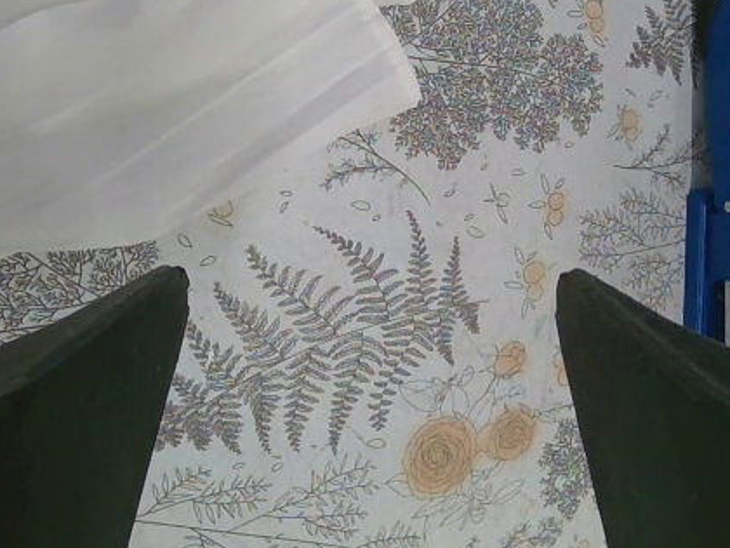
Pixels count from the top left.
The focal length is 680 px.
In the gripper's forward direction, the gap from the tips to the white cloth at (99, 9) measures 97 millimetres.
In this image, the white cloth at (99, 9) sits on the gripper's left.
